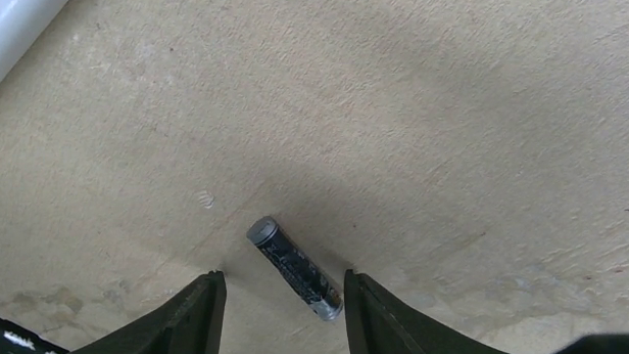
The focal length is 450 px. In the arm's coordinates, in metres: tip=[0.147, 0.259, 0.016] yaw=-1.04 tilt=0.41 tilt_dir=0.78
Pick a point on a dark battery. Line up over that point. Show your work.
Dark battery: at (301, 273)
Going straight down, the gripper lands at: (284, 271)
Offset right in the image ~ 0.006 m
Offset up in the image ~ 0.000 m
Image right, in the arm's axes = (cos(yaw), sin(yaw)) = (cos(-1.04), sin(-1.04)) = (0.506, -0.862)
Image up, in the arm's axes = (-sin(yaw), cos(yaw)) = (0.862, 0.506)
Move = offset right * image right + offset up * image up = 0.006 * (0.506, -0.862) + 0.000 * (0.862, 0.506) = (0.003, -0.005) m
Goal = tip + move = (0.147, 0.259) + (0.003, -0.005) = (0.150, 0.254) m
Length of the move = sqrt(0.003**2 + (-0.005)**2) = 0.006 m
Already lined up (within 0.02 m)? 0.006 < 0.02, so yes
